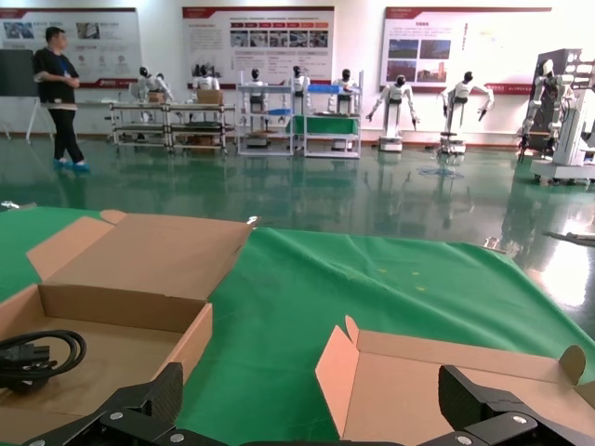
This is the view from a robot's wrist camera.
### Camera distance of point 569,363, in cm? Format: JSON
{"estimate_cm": 43.2}

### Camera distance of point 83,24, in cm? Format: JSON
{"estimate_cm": 577.8}

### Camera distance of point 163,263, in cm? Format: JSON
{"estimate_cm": 53.0}

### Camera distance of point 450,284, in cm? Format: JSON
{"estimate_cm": 62.2}

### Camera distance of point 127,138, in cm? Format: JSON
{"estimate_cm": 605.6}

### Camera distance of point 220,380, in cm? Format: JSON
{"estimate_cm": 40.8}

